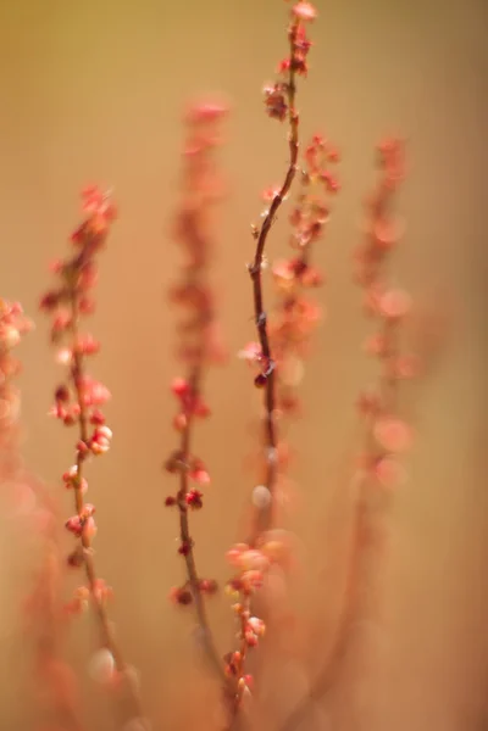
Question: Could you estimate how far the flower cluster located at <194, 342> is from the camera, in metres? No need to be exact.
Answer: That's 0.16 metres.

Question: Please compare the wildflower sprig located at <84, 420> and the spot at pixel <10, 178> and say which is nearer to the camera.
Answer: The wildflower sprig located at <84, 420>, by the look of it.

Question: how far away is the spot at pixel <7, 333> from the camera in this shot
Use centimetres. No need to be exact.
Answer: I'd say 14 centimetres.

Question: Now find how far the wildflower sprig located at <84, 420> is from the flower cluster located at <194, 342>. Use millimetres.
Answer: About 25 millimetres.

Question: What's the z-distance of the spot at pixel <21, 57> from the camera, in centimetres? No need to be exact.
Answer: 20 centimetres, roughly.

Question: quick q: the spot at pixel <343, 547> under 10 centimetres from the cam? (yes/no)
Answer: no

